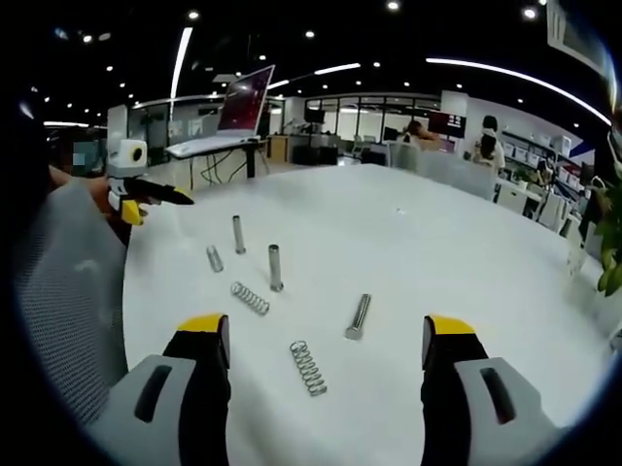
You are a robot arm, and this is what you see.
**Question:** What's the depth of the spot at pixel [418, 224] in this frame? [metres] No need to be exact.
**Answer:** 0.44 m

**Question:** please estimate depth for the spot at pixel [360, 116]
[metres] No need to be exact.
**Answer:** 4.78 m

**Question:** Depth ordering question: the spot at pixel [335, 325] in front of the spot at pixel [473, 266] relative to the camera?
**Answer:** yes

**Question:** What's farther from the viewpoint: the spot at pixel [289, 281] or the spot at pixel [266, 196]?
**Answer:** the spot at pixel [266, 196]

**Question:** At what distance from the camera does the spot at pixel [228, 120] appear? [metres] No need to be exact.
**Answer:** 0.65 m

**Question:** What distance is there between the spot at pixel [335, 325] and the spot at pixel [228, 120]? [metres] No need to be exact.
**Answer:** 0.77 m

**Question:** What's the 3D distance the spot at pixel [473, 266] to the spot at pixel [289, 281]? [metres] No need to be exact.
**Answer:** 0.32 m

